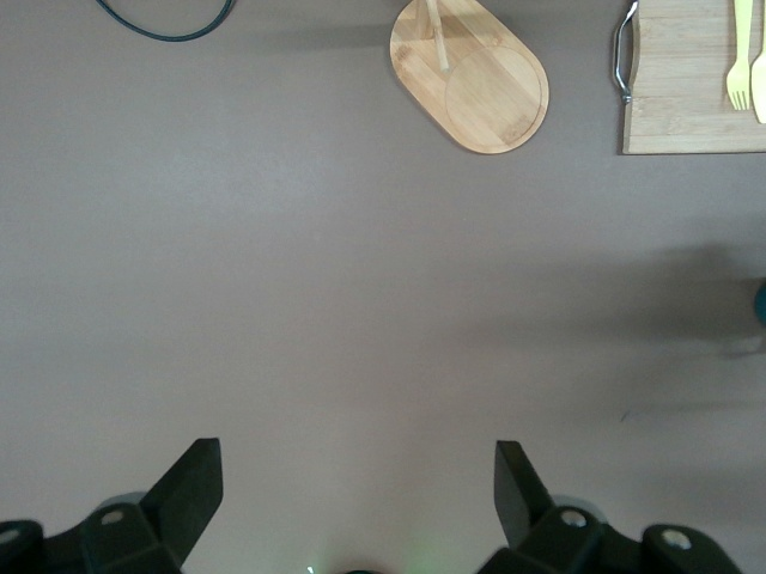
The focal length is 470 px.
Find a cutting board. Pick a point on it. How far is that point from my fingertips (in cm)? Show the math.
Where the fingertips would meet: at (357, 467), depth ~ 16.4 cm
Cutting board: at (487, 101), depth ~ 57.7 cm
Ahead = object depth - fingertip depth = 57.7 - 16.4 = 41.3 cm
Right of the fingertips ~ 13.6 cm
Down from the fingertips ~ -30.1 cm
Distance = sqrt(ahead**2 + right**2 + down**2) = sqrt(41.3**2 + 13.6**2 + (-30.1)**2) = 52.9 cm
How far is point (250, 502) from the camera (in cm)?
68.5
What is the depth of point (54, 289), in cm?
63.8
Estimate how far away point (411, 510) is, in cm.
68.0
